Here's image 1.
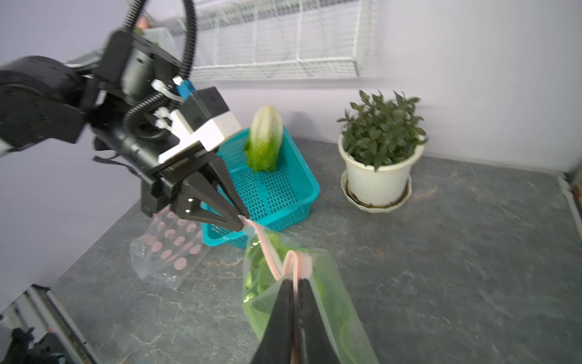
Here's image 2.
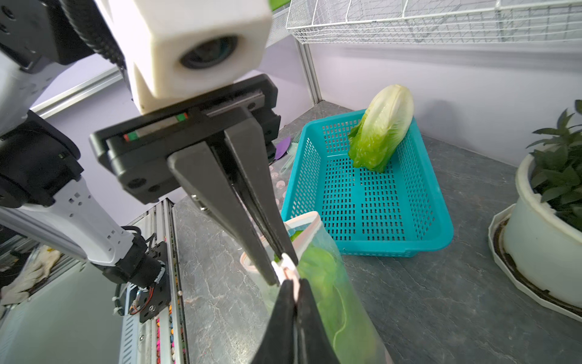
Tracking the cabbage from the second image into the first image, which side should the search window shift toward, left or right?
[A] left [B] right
A
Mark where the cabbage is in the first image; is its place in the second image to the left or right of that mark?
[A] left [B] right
B
